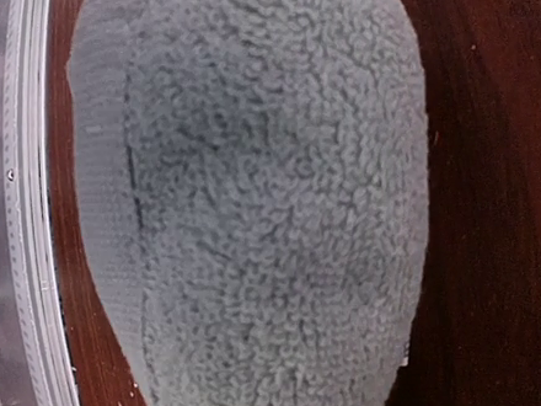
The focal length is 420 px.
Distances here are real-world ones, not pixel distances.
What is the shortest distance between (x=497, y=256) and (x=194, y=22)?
0.07 m

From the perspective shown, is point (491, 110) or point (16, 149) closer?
point (491, 110)

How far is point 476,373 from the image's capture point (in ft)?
0.25

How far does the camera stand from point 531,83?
0.217 ft

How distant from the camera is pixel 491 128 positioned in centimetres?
7.3

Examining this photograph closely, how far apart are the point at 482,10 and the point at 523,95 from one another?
19mm

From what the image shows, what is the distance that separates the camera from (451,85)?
3.05 inches

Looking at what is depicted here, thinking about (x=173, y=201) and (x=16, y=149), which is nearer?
(x=173, y=201)

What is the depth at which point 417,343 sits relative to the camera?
0.283ft

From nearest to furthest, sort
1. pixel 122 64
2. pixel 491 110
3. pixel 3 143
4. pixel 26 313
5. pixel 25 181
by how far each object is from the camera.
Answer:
pixel 122 64 → pixel 491 110 → pixel 25 181 → pixel 26 313 → pixel 3 143

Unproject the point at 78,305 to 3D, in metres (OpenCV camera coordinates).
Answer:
(-0.112, 0.061, 0.222)

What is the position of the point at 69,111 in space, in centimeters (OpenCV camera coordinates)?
(-11.4, -5.1, 21.4)

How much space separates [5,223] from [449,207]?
15.39 inches

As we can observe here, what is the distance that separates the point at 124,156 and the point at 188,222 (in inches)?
0.49

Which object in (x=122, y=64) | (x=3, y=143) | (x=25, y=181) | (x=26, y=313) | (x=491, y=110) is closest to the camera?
(x=122, y=64)

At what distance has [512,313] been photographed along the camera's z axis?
72 mm

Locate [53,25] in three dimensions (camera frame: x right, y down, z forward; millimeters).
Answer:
(-148, -120, 240)

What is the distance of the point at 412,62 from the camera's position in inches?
2.19

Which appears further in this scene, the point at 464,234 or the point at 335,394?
the point at 464,234

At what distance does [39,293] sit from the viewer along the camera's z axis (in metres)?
0.28

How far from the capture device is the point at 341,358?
54 millimetres

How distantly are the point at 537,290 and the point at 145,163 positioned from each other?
0.239 feet

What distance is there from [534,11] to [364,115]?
0.05 metres
